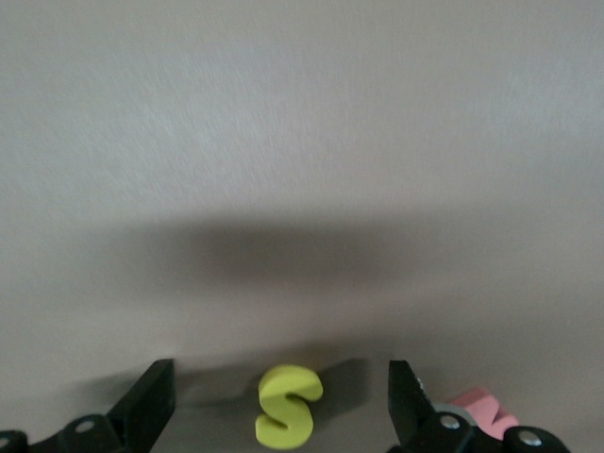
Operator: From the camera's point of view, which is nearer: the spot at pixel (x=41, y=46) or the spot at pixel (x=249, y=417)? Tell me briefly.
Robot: I'd say the spot at pixel (x=41, y=46).
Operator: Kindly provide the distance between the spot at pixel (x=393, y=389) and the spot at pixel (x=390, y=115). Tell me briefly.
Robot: It comes to 0.106 m.
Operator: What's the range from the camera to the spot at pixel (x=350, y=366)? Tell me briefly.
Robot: About 0.152 m from the camera.
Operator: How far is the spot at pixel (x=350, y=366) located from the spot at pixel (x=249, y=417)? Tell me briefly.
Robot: Around 0.046 m.
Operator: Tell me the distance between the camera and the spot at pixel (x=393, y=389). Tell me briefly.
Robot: It's roughly 0.140 m from the lens.
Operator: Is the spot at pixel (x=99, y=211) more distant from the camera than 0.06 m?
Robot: Yes.
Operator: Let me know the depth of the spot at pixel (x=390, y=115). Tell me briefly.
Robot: It's about 0.144 m away.
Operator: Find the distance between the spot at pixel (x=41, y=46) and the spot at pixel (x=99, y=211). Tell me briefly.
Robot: Approximately 0.060 m.
